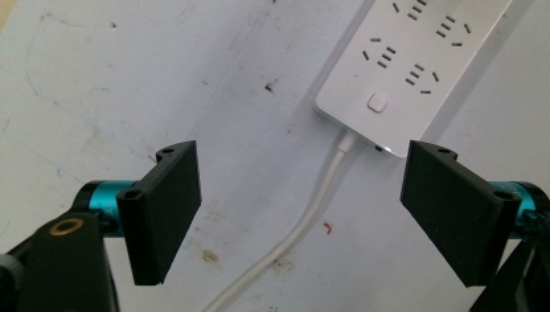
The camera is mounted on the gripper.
<question>Camera distance of the surface at (148,212)?</question>
<answer>72 mm.</answer>
<question>What's the camera's distance to the surface at (446,17)?</question>
<answer>215 mm.</answer>
<question>Ranking the surface at (470,177) and the surface at (361,151) by distance from the camera, which comes out farther?</question>
<answer>The surface at (361,151).</answer>
<question>I'd like the distance from the camera to the surface at (233,62).</question>
<answer>256 mm.</answer>
<question>Tell me the distance from the viewpoint to the surface at (499,298).</question>
<answer>246 mm.</answer>
<question>From the camera, how far is the surface at (114,132)?</question>
<answer>265 mm.</answer>
<question>What's the straight distance from the surface at (233,62) over to the surface at (148,212)?</question>
<answer>208 mm.</answer>
